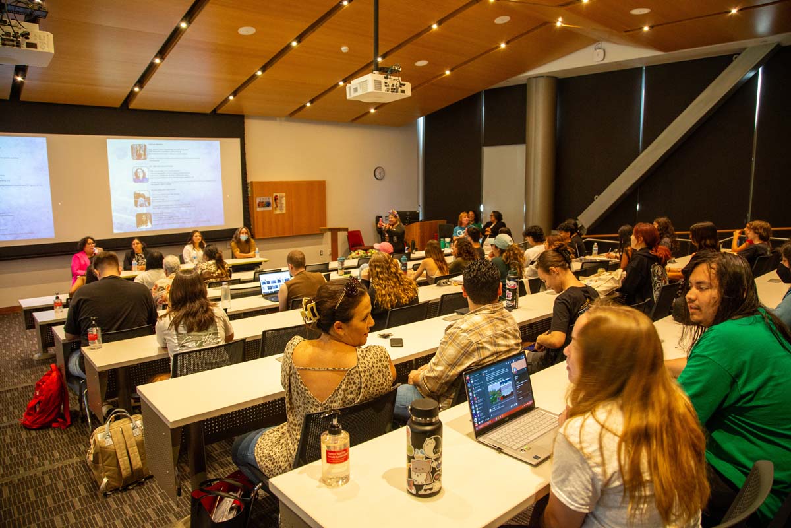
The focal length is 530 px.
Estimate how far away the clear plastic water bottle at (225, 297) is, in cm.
484.4
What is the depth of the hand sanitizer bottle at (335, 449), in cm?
174.0
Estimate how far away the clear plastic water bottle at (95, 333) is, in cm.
361.9
